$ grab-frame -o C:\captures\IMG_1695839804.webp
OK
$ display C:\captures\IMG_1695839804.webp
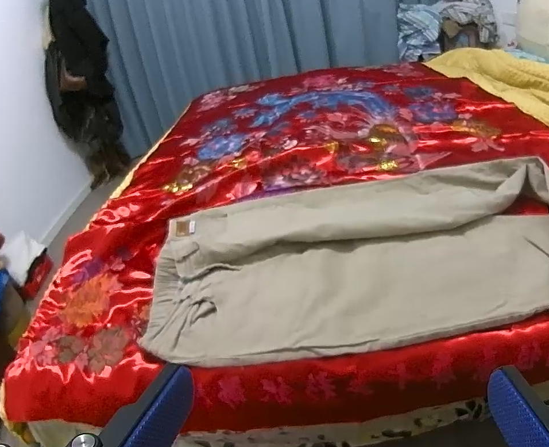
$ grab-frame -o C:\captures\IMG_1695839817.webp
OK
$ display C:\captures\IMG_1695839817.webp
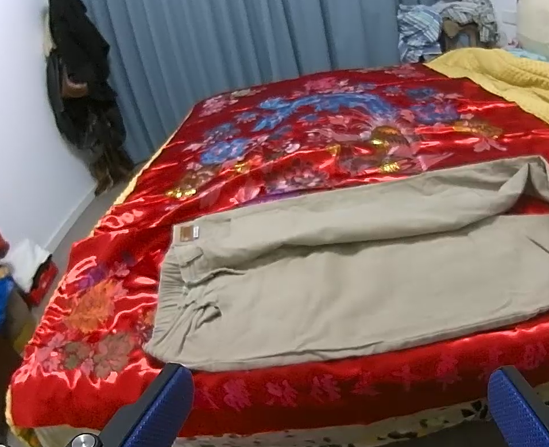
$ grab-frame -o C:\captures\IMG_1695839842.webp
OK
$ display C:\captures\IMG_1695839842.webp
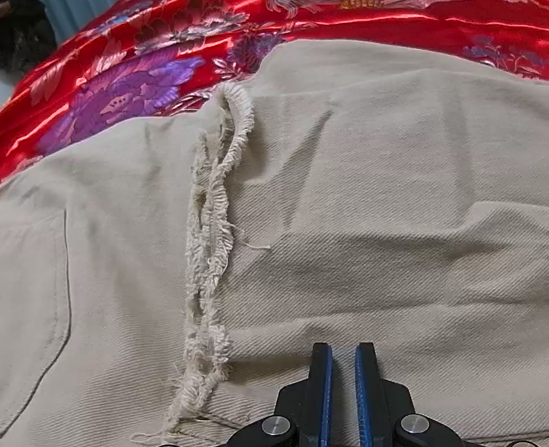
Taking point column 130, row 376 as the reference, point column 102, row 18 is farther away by 76.8 cm.
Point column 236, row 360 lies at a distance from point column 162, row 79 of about 26.8 cm.
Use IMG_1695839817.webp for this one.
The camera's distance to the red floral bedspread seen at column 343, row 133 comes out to 96.4 cm.
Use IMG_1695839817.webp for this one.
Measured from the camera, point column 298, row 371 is 36.1 cm away.
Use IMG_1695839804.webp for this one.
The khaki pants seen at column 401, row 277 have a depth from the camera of 43.7 cm.
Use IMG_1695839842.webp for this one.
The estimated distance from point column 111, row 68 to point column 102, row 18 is 81.2 cm.
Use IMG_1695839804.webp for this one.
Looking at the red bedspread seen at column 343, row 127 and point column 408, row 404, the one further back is the red bedspread seen at column 343, row 127.
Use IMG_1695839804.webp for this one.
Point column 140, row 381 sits 39.1 cm from the camera.
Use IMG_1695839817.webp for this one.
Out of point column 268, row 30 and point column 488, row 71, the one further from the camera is point column 268, row 30.
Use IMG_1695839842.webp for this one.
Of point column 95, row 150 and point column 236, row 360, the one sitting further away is point column 95, row 150.
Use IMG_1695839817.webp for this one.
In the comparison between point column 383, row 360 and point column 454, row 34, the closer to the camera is point column 383, row 360.
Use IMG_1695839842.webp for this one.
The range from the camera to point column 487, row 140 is 12.9 cm.
